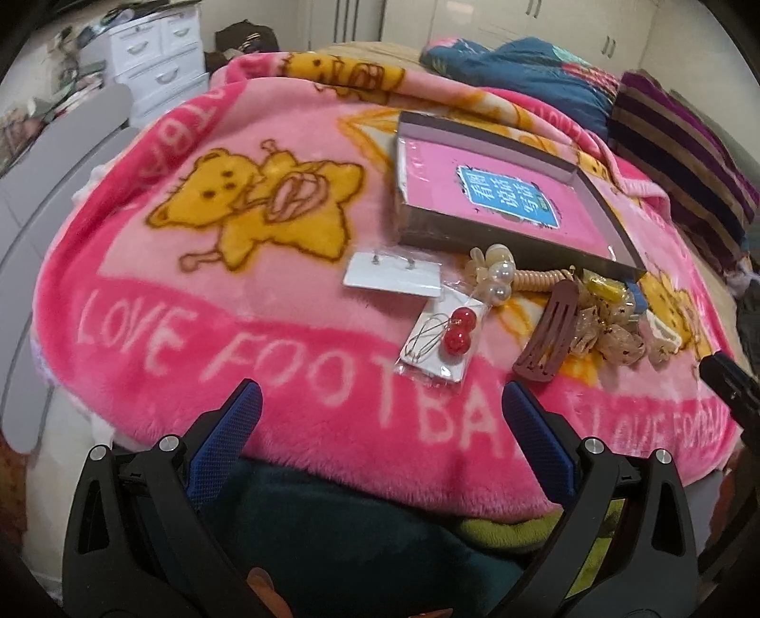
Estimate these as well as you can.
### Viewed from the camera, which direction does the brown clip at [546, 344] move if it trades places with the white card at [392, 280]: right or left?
Left.

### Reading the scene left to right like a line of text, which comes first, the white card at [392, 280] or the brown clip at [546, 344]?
The white card.

